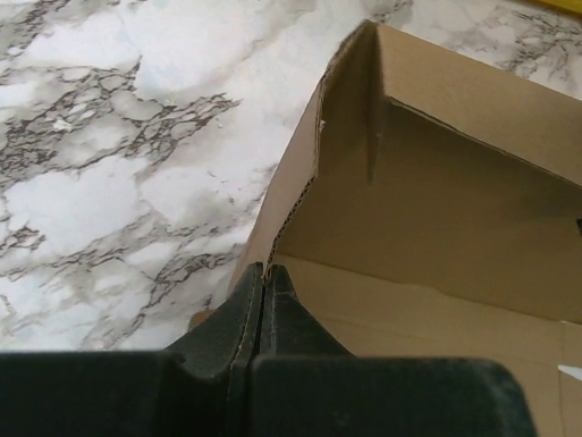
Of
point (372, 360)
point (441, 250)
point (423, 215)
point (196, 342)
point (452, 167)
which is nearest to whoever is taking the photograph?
point (372, 360)

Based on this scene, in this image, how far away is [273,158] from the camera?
247 millimetres

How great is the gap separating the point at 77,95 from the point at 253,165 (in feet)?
0.314

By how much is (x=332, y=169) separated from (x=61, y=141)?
0.448 ft

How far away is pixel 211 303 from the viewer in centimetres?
21.1

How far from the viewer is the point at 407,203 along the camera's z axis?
0.586 feet

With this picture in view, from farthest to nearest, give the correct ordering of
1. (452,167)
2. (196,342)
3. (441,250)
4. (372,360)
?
(441,250), (452,167), (196,342), (372,360)

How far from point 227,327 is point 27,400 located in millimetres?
61

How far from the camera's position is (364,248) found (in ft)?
0.697

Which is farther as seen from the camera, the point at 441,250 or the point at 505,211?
the point at 441,250

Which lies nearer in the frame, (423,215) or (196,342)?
(196,342)

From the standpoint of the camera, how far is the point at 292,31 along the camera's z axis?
0.918ft

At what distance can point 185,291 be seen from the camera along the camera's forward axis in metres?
0.209

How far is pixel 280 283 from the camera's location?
0.405 feet

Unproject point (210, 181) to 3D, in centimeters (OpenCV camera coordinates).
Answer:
(-4.2, -1.9, 23.1)

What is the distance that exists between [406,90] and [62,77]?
0.185m

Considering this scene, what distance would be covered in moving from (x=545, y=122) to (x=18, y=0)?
0.833 ft

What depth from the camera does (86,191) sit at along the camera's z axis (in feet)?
0.688

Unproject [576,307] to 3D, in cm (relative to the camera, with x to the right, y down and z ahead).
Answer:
(16.1, 5.0, 24.8)

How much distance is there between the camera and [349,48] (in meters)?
0.124

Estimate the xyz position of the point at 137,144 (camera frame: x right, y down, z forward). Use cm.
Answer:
(-7.8, -3.7, 22.5)

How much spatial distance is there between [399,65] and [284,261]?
0.414 feet

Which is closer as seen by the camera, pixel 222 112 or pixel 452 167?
pixel 452 167
